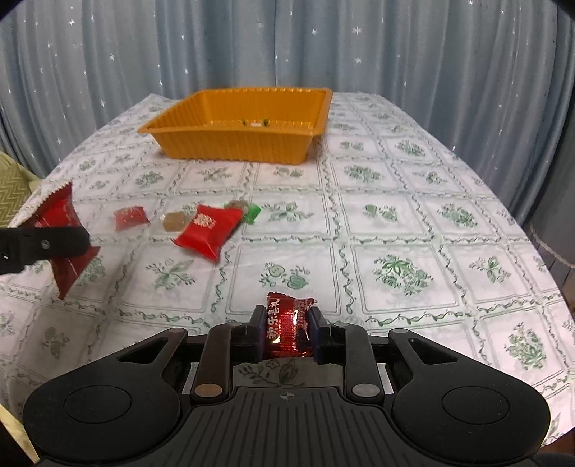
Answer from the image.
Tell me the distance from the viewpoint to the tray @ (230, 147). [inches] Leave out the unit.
13.6

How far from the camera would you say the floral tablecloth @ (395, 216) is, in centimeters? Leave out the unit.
27.1

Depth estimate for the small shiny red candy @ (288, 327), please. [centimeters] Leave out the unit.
12.6

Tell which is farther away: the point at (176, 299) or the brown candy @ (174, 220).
brown candy @ (174, 220)

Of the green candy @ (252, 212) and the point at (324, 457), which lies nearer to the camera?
point at (324, 457)

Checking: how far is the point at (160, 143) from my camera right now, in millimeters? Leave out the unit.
352

